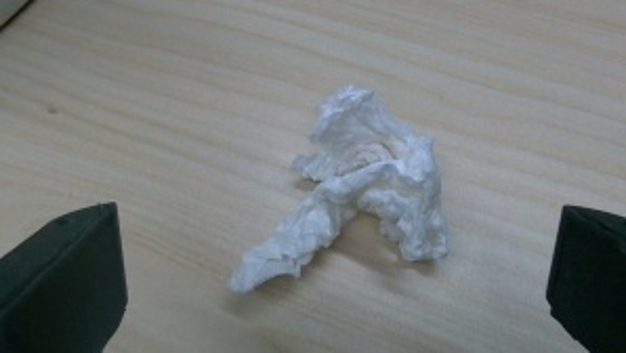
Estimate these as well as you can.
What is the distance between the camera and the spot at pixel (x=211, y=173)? about 15.1 cm
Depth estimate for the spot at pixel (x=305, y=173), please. about 14.9 cm
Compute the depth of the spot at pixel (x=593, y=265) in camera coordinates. about 7.8 cm
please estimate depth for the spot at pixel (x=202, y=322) about 12.8 cm
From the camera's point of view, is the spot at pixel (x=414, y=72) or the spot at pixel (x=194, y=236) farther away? the spot at pixel (x=414, y=72)
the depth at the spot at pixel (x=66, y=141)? about 15.8 cm
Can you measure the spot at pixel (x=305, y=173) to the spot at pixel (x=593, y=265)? about 8.9 cm
